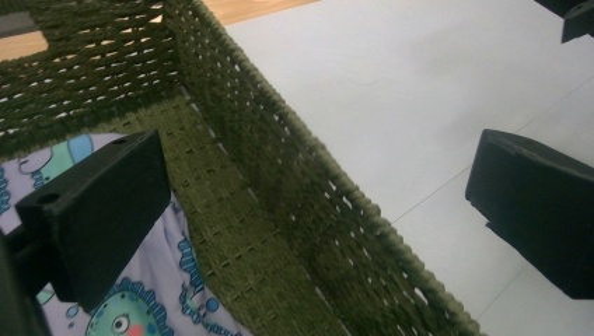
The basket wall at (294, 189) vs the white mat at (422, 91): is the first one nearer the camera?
yes
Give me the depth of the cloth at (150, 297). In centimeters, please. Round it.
Its depth is about 17 centimeters.
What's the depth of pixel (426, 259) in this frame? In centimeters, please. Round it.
25 centimeters or so.
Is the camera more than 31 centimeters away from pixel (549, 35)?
yes
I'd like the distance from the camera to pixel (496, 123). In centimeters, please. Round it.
Close to 35 centimeters.
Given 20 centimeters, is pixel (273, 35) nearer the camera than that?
no
